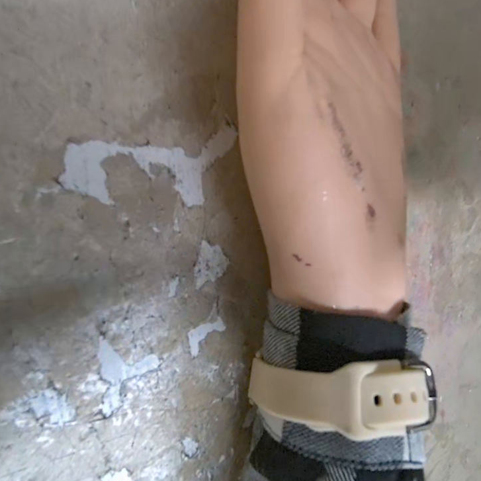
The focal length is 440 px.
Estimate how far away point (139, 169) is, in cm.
13.6
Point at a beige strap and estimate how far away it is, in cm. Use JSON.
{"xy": [365, 401], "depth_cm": 12.6}
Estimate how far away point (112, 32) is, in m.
0.128
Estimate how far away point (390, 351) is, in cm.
13.7
